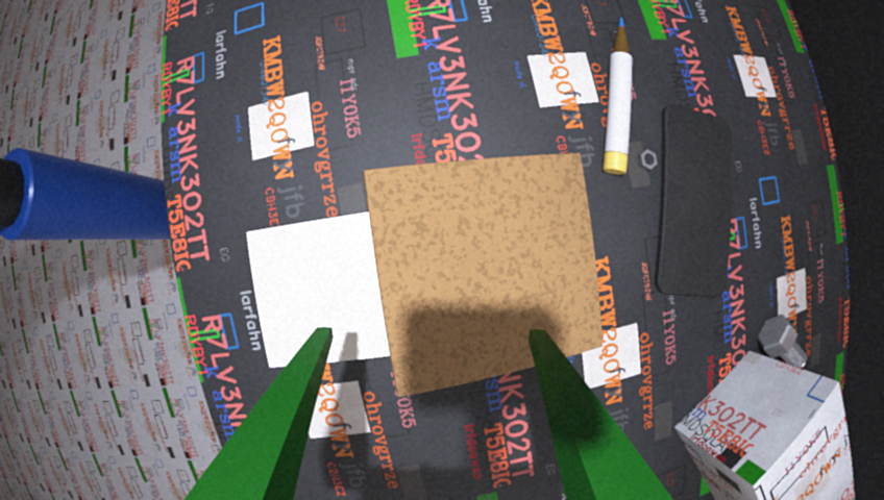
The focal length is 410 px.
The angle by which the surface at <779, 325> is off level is 90°.
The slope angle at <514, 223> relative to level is 12°.
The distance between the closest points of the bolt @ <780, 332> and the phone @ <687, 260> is 7 centimetres.
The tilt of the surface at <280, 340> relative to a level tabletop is 0°.
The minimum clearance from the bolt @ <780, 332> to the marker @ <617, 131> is 19 centimetres.
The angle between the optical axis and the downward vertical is 2°.
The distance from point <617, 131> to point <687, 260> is 11 centimetres.
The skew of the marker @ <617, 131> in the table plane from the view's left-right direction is 81°.
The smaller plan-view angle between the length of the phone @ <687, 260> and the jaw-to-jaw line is 85°.
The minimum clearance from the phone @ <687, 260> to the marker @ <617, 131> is 3 centimetres.
